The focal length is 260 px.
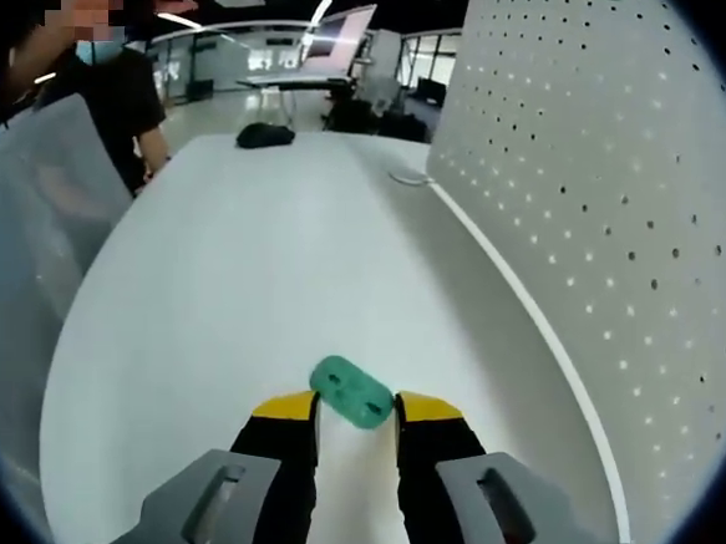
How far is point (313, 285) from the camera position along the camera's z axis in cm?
17.8

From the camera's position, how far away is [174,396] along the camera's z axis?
101 mm

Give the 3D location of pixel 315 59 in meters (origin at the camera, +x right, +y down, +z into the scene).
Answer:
(-0.149, -0.693, 0.641)

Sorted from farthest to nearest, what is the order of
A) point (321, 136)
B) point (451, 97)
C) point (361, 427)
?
1. point (321, 136)
2. point (451, 97)
3. point (361, 427)

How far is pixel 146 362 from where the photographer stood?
0.11 metres

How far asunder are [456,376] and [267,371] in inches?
4.28

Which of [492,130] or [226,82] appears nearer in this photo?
[492,130]

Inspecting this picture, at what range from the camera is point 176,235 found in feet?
0.61

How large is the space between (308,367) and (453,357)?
3.50 inches

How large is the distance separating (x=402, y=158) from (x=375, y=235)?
25.4cm

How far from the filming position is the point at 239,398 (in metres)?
0.11

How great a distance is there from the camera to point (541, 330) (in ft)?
0.59

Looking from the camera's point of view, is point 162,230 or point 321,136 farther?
point 321,136

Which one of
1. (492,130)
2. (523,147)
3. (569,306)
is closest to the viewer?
(569,306)

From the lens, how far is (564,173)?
0.15 meters

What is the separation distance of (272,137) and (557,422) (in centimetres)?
48.9

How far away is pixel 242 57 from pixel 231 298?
5.99 metres

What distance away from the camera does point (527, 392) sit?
13.8cm

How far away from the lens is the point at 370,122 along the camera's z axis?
132.27 inches

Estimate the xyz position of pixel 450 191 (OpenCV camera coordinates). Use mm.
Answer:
(109, -101, 307)

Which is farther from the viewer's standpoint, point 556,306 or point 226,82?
point 226,82

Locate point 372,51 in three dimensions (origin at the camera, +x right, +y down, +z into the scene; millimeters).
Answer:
(207, -3988, 3539)

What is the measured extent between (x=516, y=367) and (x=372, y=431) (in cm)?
10.9
